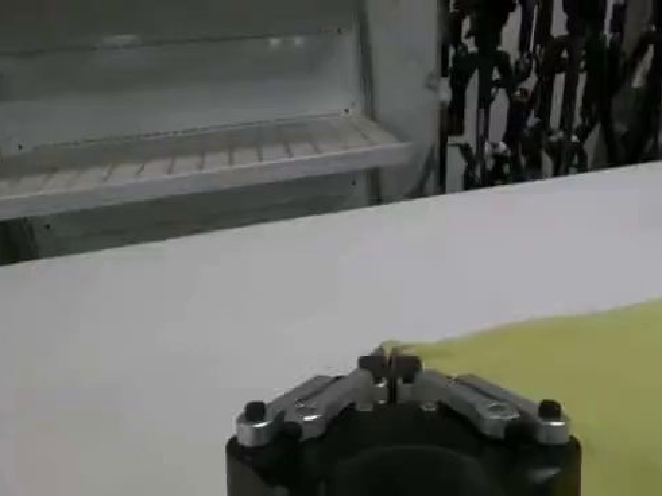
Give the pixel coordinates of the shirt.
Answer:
(631, 378)

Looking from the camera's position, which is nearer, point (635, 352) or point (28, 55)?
point (635, 352)

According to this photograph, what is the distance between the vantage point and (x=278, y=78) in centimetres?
115.0

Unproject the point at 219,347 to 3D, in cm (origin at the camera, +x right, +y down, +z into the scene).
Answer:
(-6.8, 6.1, 27.8)

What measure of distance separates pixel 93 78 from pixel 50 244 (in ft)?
1.400

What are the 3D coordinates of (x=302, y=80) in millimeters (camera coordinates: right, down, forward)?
(-71, -433, 1161)

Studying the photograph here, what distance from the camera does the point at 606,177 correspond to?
48.2cm

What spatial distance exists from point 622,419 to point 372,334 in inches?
5.38

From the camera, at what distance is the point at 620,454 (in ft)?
0.590

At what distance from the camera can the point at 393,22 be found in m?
1.103

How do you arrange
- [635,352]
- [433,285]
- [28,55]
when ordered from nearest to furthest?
[635,352] < [433,285] < [28,55]

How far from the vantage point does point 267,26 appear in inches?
43.16

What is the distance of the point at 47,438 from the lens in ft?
0.745

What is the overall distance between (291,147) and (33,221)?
695 millimetres

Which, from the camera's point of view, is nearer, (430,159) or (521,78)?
(521,78)

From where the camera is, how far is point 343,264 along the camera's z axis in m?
0.356

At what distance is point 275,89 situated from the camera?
3.804 ft

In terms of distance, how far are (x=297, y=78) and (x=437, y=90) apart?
1.197 ft
